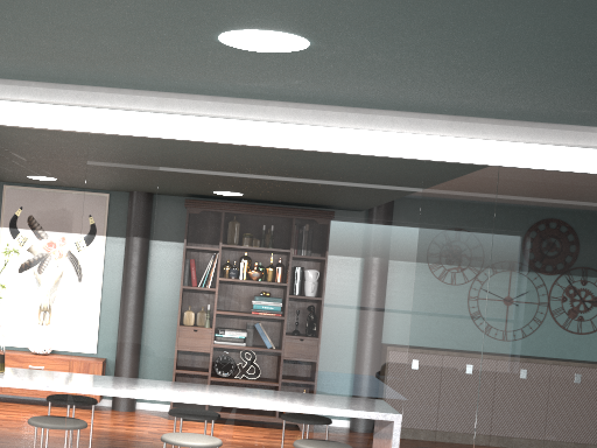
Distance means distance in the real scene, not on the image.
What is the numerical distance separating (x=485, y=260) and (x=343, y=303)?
1.82 feet

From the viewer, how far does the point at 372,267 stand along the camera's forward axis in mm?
3940

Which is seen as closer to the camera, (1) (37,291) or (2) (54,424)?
(2) (54,424)

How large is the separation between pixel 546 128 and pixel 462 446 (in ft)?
3.98

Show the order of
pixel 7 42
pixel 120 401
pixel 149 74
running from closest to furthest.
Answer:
pixel 7 42 → pixel 149 74 → pixel 120 401

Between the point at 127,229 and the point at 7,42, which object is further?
the point at 127,229

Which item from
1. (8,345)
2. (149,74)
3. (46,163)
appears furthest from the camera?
(8,345)

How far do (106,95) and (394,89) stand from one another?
108cm

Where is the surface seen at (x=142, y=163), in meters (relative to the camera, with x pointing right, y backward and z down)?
(-0.59, -3.89, -0.23)

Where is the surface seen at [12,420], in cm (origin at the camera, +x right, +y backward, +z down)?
(-235, -825, 161)

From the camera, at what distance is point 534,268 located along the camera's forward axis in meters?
3.99

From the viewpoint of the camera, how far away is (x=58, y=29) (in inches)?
112

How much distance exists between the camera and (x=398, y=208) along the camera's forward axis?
396 cm

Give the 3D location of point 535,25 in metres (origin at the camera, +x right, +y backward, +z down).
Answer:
(0.54, -2.49, -0.45)

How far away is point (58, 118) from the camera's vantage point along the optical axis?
384 centimetres

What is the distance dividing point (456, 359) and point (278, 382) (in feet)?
2.21

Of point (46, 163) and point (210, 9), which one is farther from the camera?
point (46, 163)

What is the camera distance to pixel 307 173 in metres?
3.93

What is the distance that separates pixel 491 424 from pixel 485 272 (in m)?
0.57

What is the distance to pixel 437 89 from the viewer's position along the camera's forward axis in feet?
11.0

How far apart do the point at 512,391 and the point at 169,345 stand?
4.27 feet

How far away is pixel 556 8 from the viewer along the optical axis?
233cm

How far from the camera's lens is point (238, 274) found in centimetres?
389
